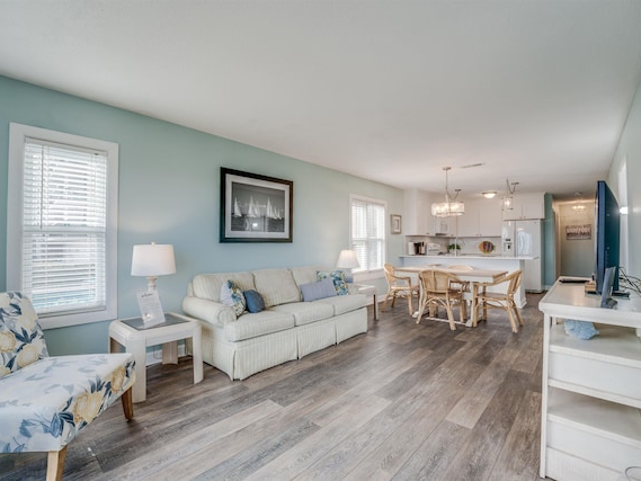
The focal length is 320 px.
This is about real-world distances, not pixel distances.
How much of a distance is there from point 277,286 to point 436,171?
3.51 meters

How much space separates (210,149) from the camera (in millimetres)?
3748

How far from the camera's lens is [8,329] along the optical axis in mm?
1958

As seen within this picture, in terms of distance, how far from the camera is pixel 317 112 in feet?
10.2

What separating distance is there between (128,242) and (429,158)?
13.2 feet

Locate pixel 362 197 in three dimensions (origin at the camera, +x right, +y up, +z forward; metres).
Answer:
(0.80, 0.82, 6.12)

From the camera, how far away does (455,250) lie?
342 inches

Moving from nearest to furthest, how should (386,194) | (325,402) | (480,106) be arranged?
(325,402) < (480,106) < (386,194)

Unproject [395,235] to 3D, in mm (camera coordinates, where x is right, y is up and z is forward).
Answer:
(1701, 101, 7188)

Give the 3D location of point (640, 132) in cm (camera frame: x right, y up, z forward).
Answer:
(253, 85, 252)

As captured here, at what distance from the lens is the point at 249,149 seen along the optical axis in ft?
13.7

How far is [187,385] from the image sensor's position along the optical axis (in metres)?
2.74

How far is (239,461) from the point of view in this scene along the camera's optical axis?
1784mm

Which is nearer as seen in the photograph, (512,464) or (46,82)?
(512,464)

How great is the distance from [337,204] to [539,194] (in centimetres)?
533

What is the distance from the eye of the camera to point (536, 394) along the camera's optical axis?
253cm

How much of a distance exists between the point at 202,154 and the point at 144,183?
2.45 ft

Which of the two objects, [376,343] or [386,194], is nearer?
[376,343]

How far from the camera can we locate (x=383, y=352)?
356 centimetres

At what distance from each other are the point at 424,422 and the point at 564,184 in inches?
261

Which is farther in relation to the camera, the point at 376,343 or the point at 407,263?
the point at 407,263

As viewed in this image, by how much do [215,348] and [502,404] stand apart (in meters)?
2.47

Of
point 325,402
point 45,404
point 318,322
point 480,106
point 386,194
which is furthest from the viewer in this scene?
point 386,194
